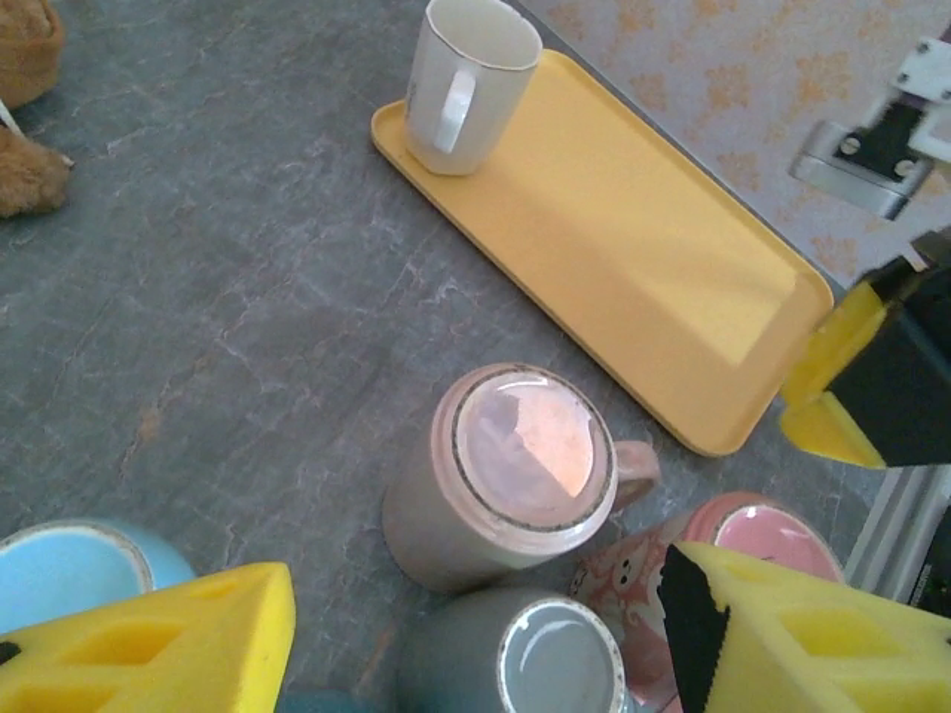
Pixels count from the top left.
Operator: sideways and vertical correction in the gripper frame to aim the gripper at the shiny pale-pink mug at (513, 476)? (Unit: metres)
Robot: 0.015 m to the right, 0.072 m down.
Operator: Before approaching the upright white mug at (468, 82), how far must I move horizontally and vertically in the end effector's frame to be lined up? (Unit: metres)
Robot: 0.006 m to the left, 0.068 m up.
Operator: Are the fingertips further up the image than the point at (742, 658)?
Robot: Yes.
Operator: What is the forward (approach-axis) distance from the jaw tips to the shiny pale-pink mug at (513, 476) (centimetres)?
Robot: 12.1 cm.
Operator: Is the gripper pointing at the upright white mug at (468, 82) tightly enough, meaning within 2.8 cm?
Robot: No.
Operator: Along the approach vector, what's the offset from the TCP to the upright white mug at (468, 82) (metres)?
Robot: 0.346 m.
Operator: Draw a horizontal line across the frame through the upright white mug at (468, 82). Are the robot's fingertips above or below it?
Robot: Below.
